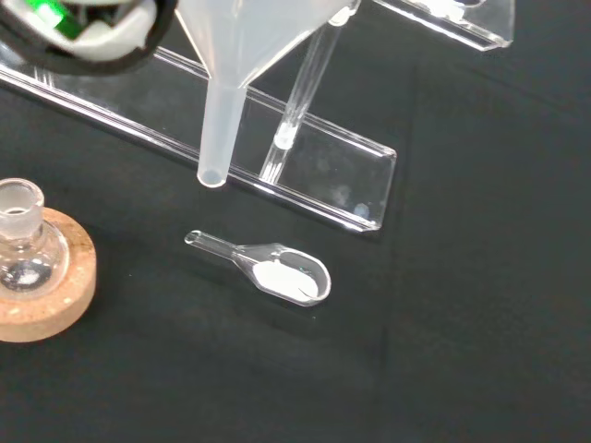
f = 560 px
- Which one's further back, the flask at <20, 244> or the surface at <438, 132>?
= surface at <438, 132>
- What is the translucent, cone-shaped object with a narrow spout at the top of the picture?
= It is a plastic funnel.
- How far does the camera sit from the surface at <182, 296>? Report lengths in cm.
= 38.3
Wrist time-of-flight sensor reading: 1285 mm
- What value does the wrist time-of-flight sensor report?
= 1285 mm
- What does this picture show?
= It shows a lab setup on a black surface, with a funnel on a clear stand, a small glass scoop holding white powder, and a glass flask on a cork ring.
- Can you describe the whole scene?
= Laboratory items are arranged on a dark, matte surface. A translucent funnel sits in a clear plastic stand at the top, with a glass scoop of white powder below it. At the left edge, a small glass flask rests on a cork ring, and part of a device with a green light shows in the upper left corner.
